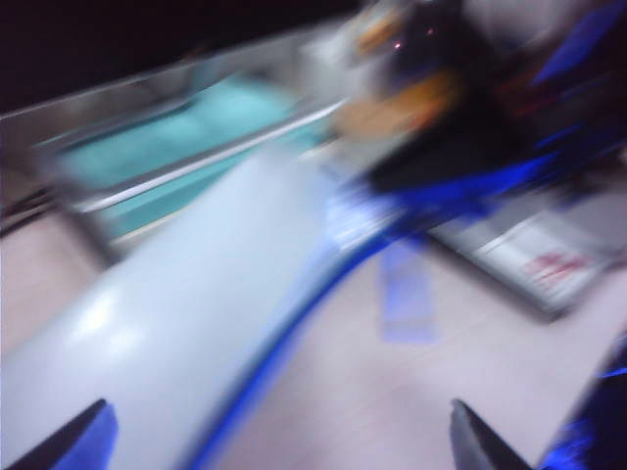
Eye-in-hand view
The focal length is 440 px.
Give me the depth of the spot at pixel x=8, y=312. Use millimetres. approx. 423 millimetres
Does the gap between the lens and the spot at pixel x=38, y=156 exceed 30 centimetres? yes
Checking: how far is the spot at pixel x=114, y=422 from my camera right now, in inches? approx. 3.6 inches
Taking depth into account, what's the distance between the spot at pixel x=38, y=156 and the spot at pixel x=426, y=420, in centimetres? approx. 44.1 centimetres
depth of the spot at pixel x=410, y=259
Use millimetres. approx. 492 millimetres
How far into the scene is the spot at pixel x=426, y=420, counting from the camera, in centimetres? approx. 34.8 centimetres
